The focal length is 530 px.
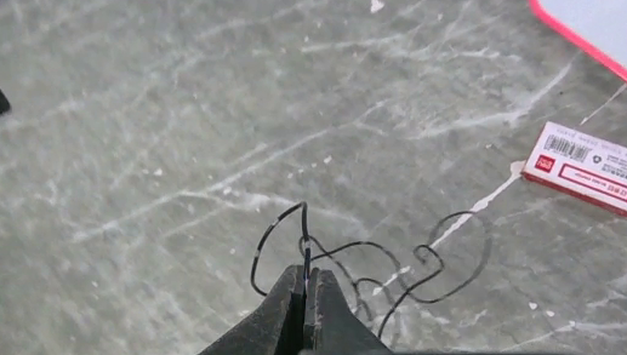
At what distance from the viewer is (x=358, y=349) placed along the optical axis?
0.270ft

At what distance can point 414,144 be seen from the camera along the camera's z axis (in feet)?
1.23

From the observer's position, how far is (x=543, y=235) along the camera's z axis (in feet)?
1.07

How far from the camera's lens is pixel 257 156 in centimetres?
41.3

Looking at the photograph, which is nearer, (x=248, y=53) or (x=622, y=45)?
(x=622, y=45)

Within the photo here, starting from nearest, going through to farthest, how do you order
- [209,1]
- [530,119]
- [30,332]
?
[530,119]
[30,332]
[209,1]

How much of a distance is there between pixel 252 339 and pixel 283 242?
292mm

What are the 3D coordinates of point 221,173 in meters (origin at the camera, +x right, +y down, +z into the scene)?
(-0.072, -0.002, 0.418)

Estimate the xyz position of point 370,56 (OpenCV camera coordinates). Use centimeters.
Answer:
(4.5, -9.3, 41.4)

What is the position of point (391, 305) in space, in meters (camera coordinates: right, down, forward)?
(0.051, 0.085, 0.340)

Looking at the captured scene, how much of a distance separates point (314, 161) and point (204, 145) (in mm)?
97

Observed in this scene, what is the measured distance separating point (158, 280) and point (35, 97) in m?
0.24

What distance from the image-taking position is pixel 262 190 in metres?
0.40

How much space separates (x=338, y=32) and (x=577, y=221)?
0.23 metres

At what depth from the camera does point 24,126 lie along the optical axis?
504 millimetres

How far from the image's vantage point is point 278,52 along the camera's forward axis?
44.3 centimetres

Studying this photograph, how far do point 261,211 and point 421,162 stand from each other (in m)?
0.12

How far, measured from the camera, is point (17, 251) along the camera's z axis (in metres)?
0.45

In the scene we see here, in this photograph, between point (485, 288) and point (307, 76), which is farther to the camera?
point (307, 76)

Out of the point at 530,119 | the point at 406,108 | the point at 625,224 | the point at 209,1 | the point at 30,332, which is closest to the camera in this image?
the point at 625,224

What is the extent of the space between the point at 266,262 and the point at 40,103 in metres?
0.29

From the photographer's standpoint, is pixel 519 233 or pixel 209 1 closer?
pixel 519 233

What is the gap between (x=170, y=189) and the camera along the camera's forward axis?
1.403 ft
